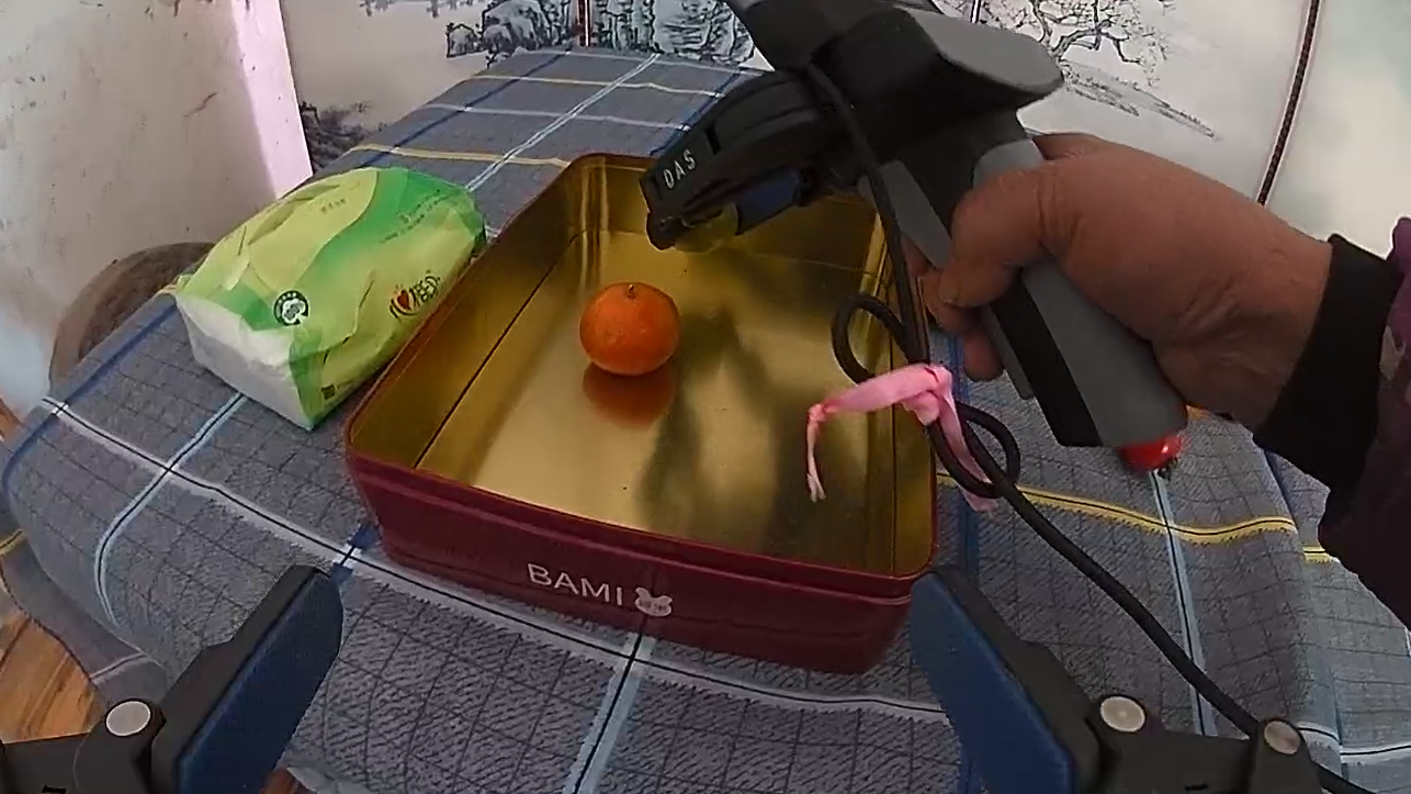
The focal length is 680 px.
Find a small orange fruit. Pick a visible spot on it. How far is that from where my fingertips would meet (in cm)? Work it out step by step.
Where the fingertips would meet: at (624, 552), depth ≈ 13.1 cm
Small orange fruit: at (632, 320), depth ≈ 27.1 cm
Forward = object depth − fingertip depth = 27.1 − 13.1 = 14.0 cm
Right of the fingertips ≈ 0.3 cm
Down from the fingertips ≈ -5.7 cm
Straight-line distance = √(forward² + right² + down²) = √(14.0² + 0.3² + (-5.7)²) = 15.1 cm
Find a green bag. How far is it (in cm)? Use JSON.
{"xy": [322, 286], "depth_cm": 26.4}
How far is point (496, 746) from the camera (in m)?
0.168
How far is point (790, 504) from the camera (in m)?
0.238
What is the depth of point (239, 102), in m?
0.913
